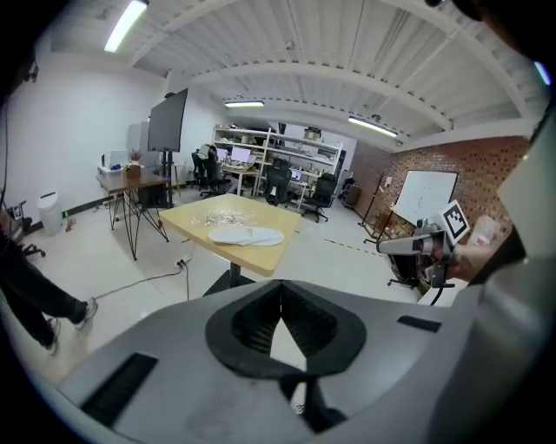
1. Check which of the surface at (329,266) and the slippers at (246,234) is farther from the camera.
the surface at (329,266)
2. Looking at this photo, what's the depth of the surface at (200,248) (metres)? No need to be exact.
approximately 1.4 metres
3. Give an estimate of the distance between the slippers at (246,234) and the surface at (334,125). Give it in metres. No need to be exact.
approximately 4.1 metres
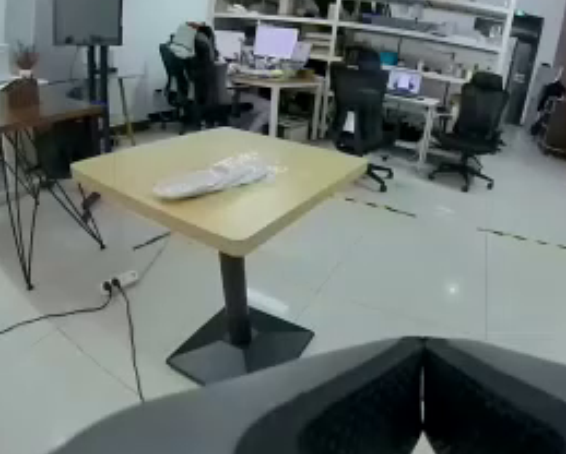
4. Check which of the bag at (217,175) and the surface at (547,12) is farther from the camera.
the surface at (547,12)
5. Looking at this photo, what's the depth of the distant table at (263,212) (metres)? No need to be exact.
approximately 0.7 metres
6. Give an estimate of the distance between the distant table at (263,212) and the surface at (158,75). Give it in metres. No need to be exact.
approximately 4.0 metres
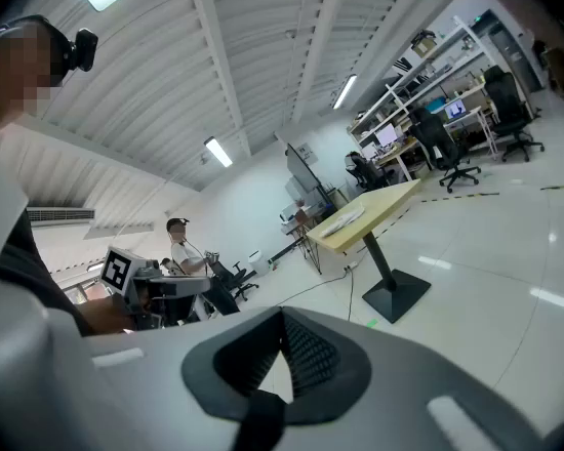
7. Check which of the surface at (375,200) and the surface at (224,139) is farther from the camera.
the surface at (224,139)
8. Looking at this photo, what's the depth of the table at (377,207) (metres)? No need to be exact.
approximately 0.7 metres
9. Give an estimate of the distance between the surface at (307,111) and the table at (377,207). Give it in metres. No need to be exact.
approximately 4.3 metres
